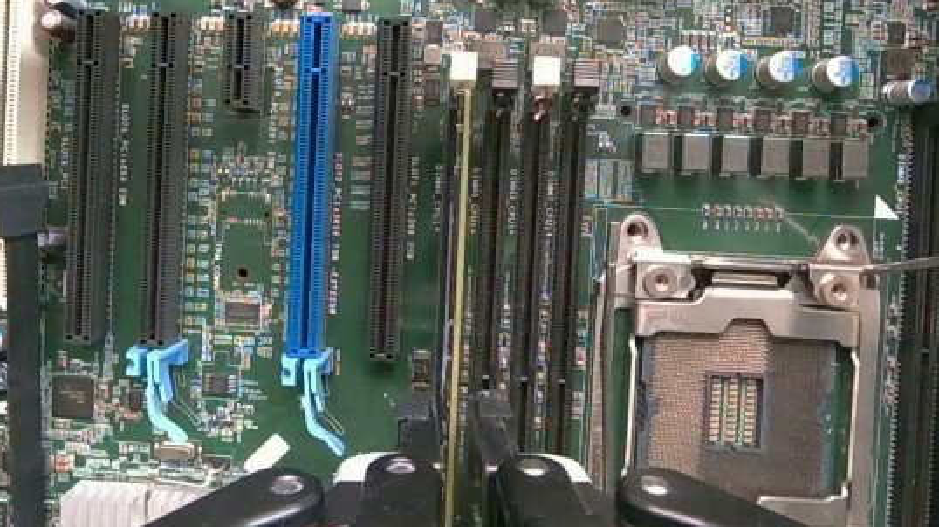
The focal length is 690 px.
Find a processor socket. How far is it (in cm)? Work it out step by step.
Pixel: (735, 398)
Edge pixels: (596, 371), (877, 388)
Size in pixels = sqrt((877 - 596)^2 + (388 - 371)^2) = 282 px
True size ≈ 7.6 cm
Distance = focal length * true size / size in pixels = 690 * 7.6 / 282 = 18.6 cm
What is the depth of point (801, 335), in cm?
17.8
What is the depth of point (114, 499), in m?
0.18
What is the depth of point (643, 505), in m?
0.09
